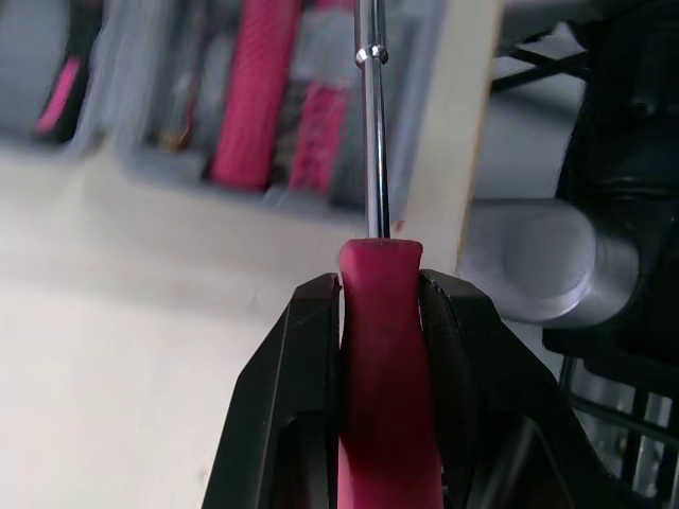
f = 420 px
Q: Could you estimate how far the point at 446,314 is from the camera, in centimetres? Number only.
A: 7.5
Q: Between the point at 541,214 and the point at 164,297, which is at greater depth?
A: point at 541,214
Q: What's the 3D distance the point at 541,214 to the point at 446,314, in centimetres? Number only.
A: 25.1
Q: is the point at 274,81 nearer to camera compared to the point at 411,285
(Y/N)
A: N.
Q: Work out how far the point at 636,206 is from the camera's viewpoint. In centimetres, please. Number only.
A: 27.7
